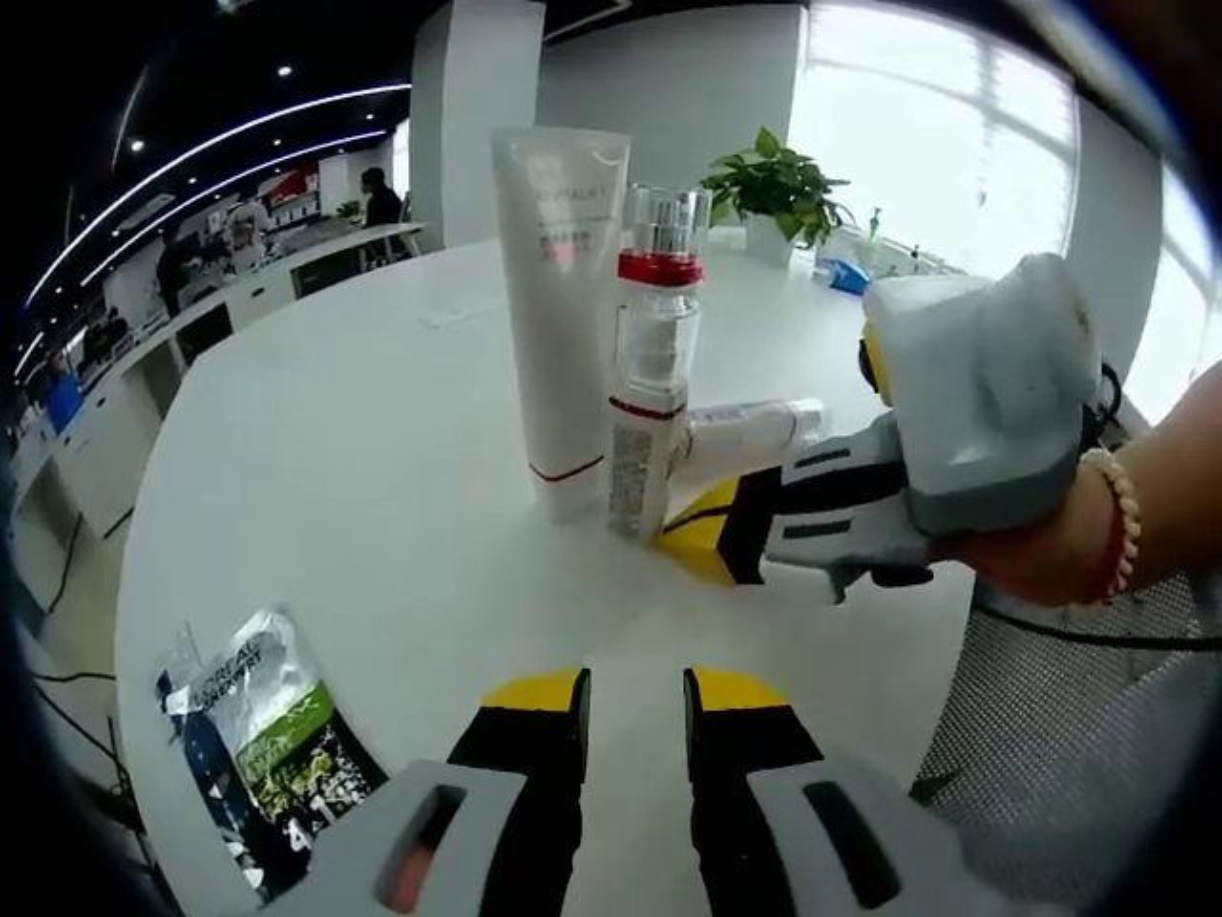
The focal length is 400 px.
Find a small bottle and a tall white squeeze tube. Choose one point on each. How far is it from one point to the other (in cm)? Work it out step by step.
Small bottle: pixel (669, 220), depth: about 15.5 cm
Tall white squeeze tube: pixel (558, 176), depth: about 10.8 cm
Offset across the image: about 4.5 cm
Depth offset = 15.5 - 10.8 = 4.7 cm
Total distance = sqrt(offset across the image^2 + depth offset^2) = sqrt(4.5^2 + 4.7^2) = 6.5 cm
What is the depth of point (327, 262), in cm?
186.5
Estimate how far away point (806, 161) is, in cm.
72.8
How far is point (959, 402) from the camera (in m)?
0.073
